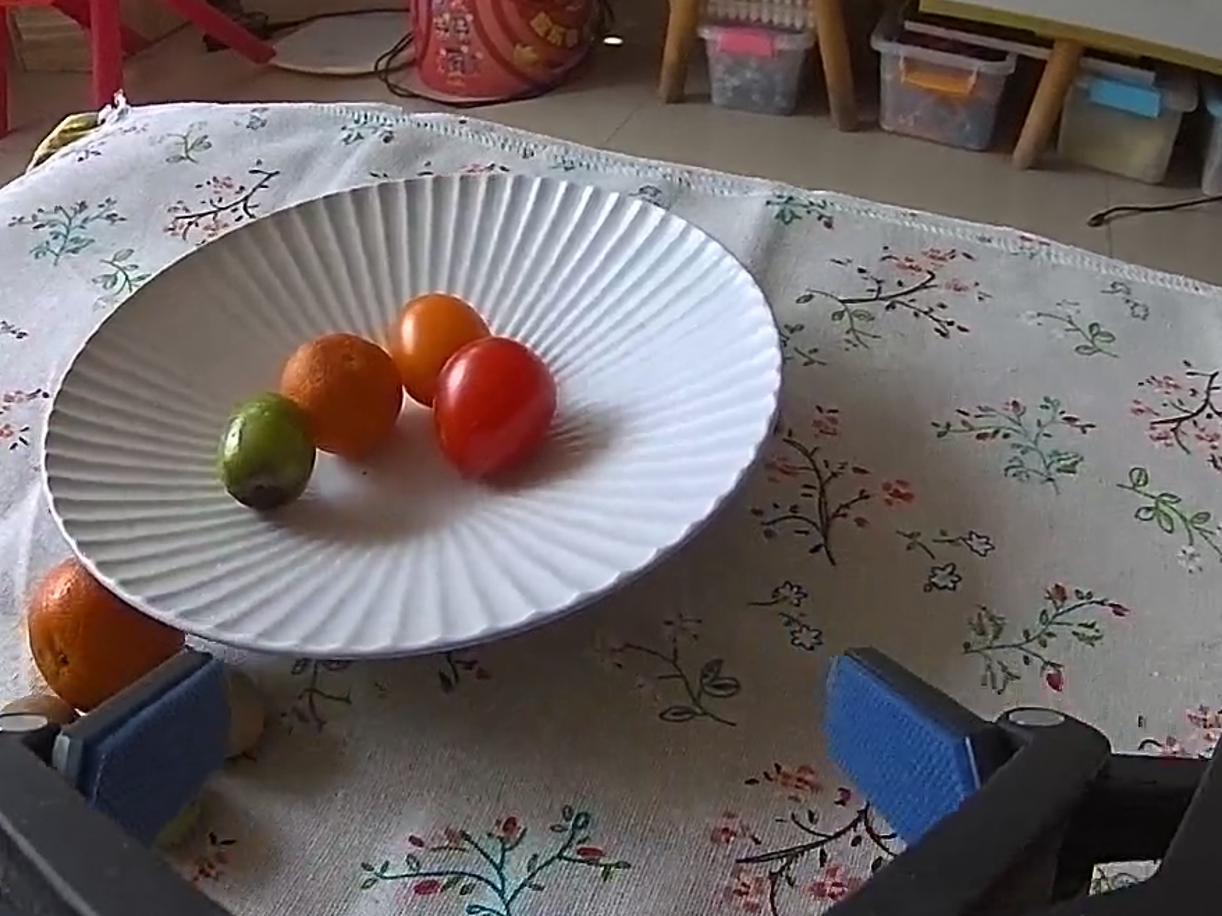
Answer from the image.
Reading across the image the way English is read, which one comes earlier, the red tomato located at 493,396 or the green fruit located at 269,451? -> the green fruit
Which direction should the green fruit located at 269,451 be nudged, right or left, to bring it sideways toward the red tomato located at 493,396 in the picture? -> right
